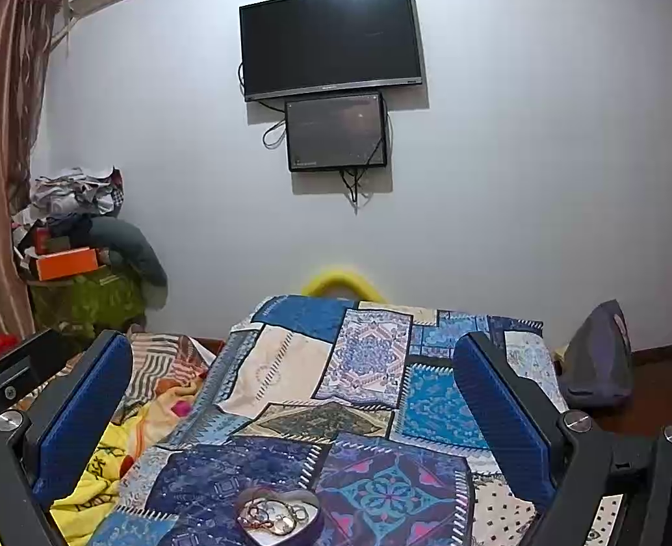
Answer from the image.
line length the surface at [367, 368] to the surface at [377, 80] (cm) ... 110
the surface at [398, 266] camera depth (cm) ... 167
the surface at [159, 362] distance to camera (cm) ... 115
